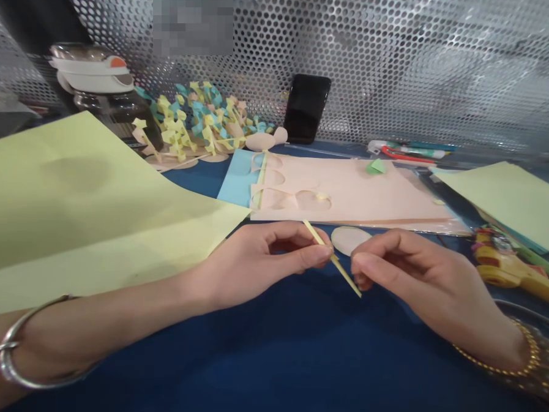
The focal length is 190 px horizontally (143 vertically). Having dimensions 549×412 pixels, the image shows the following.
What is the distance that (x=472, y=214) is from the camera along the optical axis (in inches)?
12.58

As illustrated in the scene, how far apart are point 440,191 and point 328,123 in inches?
11.56

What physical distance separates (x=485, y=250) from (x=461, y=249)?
0.022 metres

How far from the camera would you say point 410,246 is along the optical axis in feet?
0.484

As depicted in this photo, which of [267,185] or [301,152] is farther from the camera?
[301,152]

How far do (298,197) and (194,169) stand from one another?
0.190 metres

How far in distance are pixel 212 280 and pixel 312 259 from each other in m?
0.074

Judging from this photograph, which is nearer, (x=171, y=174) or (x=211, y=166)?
(x=171, y=174)

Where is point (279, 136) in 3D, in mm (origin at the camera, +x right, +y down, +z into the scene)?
(9, -191, 394)

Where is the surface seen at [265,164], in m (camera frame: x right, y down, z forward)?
(-0.017, -0.102, 0.353)

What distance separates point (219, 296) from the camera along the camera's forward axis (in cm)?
12.6

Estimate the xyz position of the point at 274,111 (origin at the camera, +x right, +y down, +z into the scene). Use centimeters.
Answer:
(-0.1, -28.4, 42.7)

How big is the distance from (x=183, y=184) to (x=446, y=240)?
389 millimetres

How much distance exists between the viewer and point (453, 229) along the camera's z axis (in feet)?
0.911

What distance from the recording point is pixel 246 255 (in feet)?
0.473

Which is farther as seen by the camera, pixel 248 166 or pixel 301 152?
pixel 301 152

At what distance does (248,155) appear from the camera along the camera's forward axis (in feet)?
1.193

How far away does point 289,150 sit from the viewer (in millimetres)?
423

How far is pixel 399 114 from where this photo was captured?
42.2cm

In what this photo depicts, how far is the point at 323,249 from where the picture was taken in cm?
15.8

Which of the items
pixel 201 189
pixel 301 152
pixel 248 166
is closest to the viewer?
pixel 201 189

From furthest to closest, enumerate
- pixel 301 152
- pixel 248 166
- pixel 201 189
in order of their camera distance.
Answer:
pixel 301 152
pixel 248 166
pixel 201 189

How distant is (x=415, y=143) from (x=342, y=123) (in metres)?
0.184
